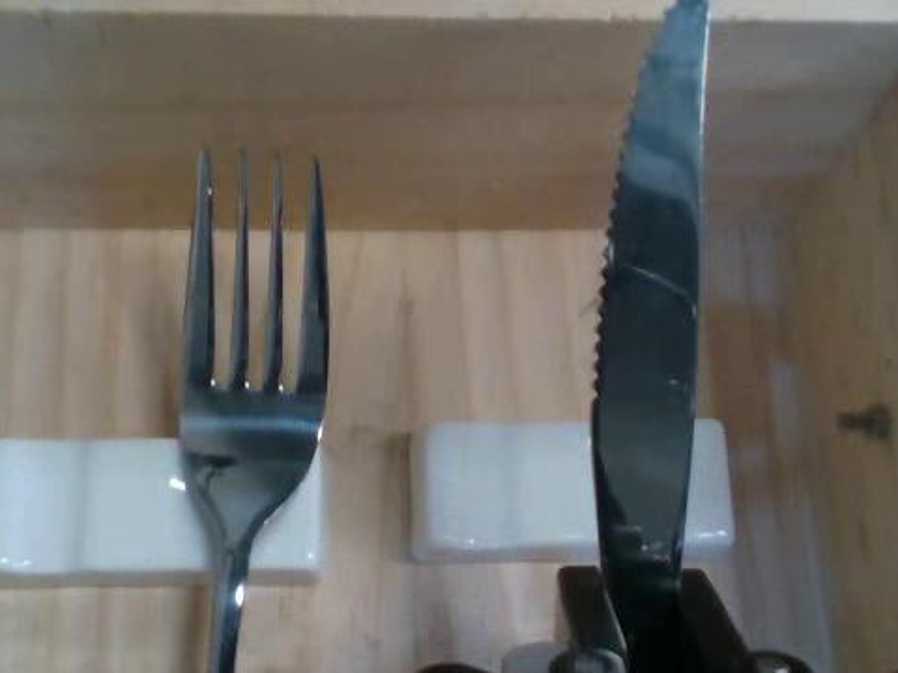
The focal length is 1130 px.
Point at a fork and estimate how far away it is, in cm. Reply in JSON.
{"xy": [247, 440], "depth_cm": 24.5}
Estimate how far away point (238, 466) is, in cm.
24.5
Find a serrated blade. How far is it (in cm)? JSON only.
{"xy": [646, 350], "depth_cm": 16.7}
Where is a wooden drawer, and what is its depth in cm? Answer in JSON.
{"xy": [14, 139], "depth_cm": 24.5}
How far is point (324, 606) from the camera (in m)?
0.261
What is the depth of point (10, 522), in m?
0.245
